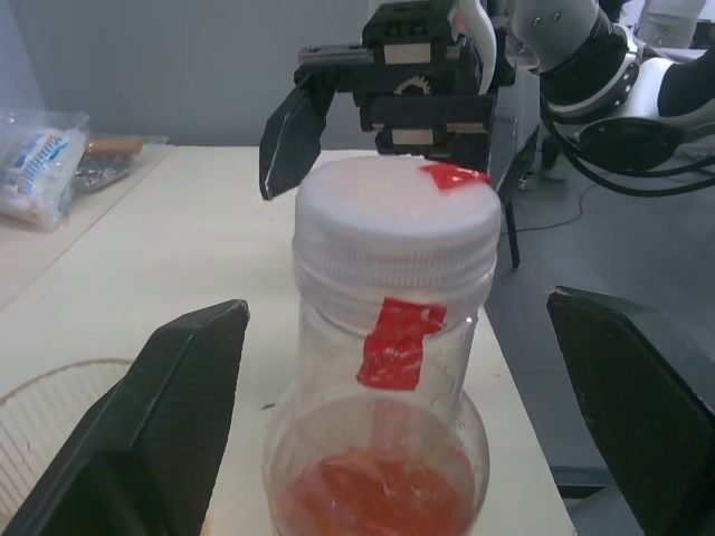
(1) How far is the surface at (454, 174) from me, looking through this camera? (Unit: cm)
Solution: 8.5 cm.
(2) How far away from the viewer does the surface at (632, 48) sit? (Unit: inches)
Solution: 10.5 in.
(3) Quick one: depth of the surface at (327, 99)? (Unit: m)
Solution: 0.192 m.
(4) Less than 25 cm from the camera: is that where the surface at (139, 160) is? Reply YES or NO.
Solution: NO.
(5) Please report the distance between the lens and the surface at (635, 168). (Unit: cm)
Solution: 29.4 cm.
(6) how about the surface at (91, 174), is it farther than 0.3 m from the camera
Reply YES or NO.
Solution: YES.
